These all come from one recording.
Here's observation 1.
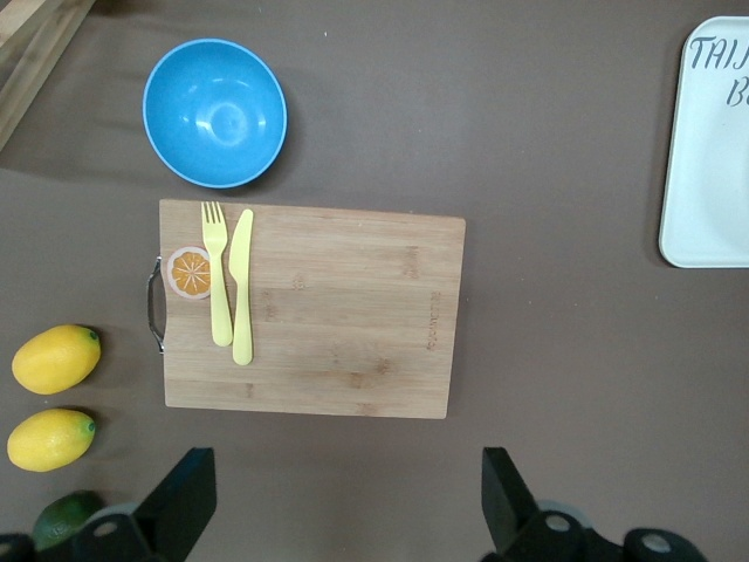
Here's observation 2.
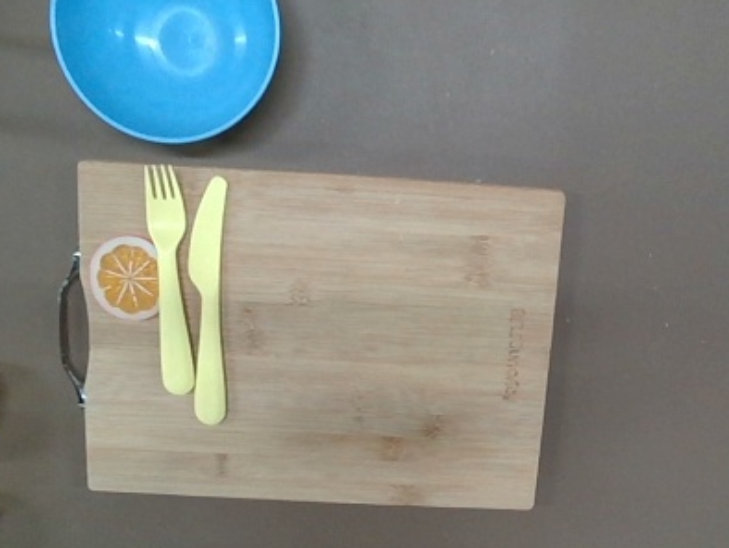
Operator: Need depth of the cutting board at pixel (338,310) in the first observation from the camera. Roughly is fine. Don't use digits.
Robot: fifty-one centimetres
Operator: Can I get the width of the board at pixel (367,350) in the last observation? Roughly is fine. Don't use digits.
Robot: thirty-two centimetres
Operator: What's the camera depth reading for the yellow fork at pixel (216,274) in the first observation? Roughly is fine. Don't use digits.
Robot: forty-nine centimetres
